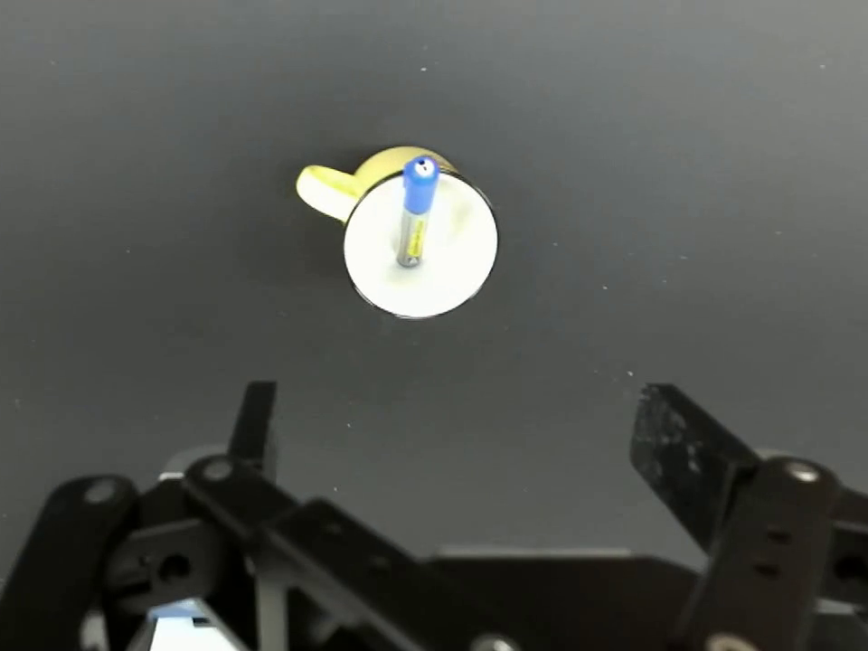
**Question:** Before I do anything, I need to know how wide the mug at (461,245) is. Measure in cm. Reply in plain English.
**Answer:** The breadth of the mug at (461,245) is about 8.5 centimetres.

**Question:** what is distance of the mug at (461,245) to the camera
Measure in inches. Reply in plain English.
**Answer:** The mug at (461,245) appears at a camera distance of 15.9 inches.

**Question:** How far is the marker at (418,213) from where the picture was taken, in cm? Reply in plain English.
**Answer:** The distance from the camera to the marker at (418,213) is 38.9 centimetres.

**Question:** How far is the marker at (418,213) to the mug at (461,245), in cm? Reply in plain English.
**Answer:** Between the marker at (418,213) and the mug at (461,245), the distance is 3.6 centimetres.

